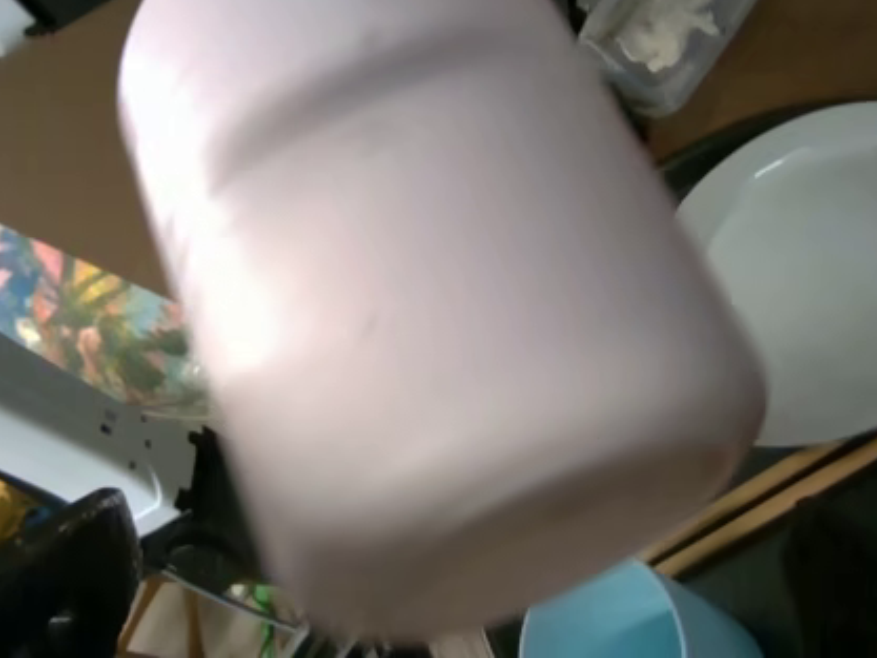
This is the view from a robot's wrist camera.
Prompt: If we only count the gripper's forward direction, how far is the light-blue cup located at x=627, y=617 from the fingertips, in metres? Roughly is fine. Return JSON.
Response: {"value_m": 0.15}

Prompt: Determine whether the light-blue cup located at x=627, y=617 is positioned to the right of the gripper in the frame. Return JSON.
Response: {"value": true}

